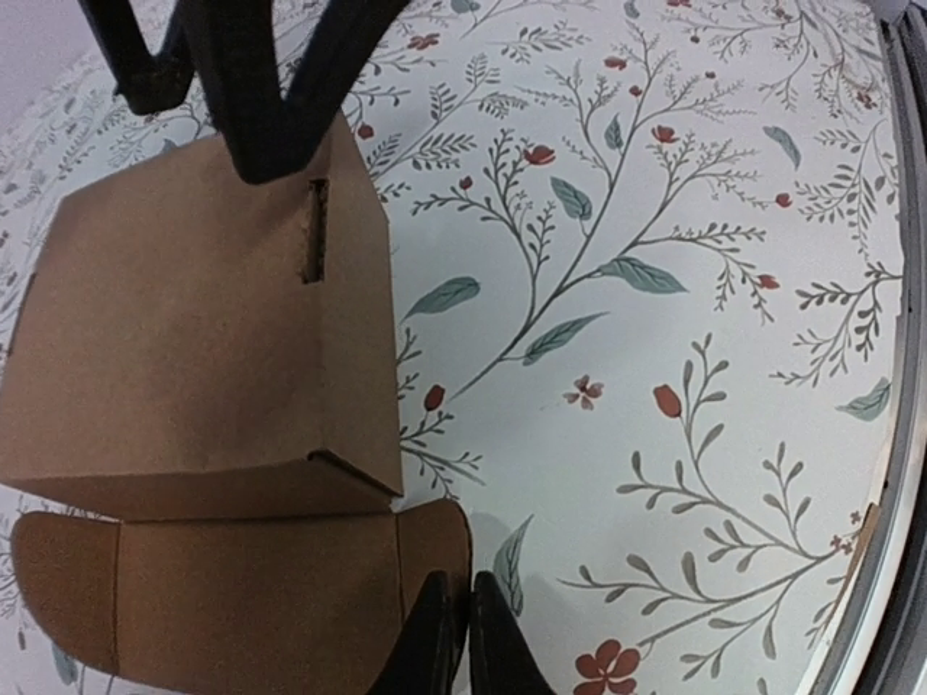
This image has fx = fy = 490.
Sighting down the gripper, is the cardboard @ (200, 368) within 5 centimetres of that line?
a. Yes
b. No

b. No

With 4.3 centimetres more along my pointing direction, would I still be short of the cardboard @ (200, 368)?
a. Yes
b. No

b. No

